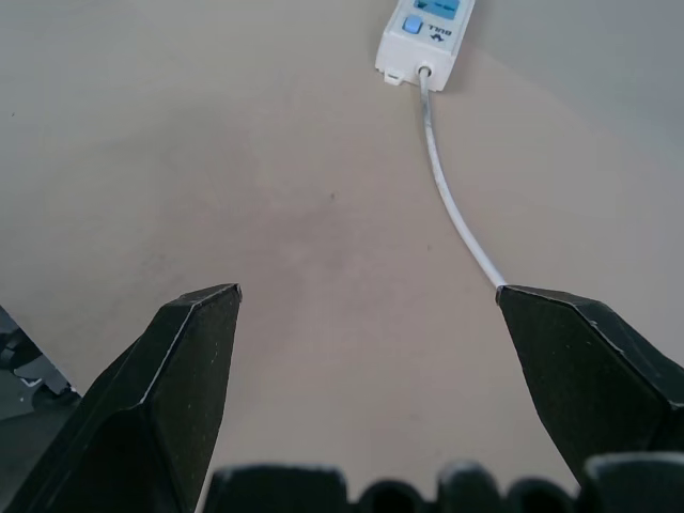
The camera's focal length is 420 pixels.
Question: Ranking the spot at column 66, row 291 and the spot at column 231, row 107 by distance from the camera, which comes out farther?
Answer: The spot at column 231, row 107

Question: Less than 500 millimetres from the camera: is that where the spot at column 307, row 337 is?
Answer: Yes

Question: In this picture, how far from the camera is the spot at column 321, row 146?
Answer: 301 millimetres

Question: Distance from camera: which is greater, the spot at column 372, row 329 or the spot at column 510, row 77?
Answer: The spot at column 510, row 77

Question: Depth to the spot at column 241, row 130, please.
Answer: 295 millimetres

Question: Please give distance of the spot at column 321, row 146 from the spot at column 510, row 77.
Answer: 201 millimetres

